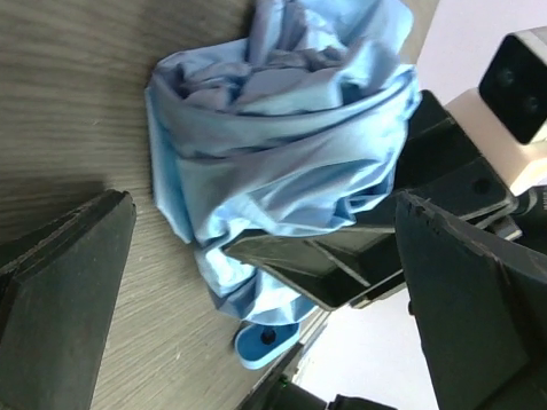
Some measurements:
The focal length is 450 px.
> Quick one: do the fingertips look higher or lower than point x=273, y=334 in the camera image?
higher
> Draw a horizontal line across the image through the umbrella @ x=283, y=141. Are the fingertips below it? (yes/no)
yes
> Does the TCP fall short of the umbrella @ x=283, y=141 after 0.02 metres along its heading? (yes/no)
no
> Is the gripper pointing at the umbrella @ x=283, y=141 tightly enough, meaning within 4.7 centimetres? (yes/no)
yes
